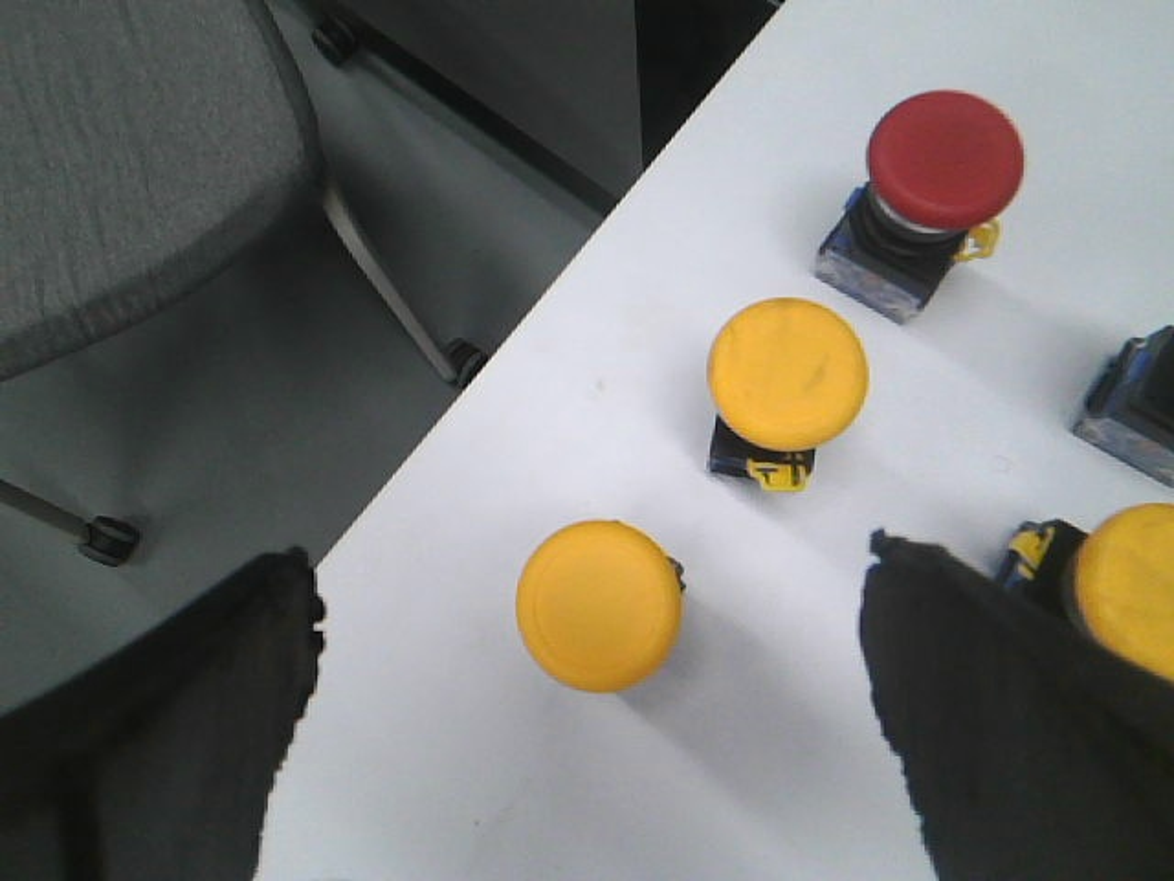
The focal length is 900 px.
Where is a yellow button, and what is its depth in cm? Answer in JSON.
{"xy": [600, 604], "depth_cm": 20.4}
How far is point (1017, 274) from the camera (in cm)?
29.4
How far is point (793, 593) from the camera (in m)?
0.274
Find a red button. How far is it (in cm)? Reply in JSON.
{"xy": [943, 151], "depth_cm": 22.7}
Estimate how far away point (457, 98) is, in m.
1.077
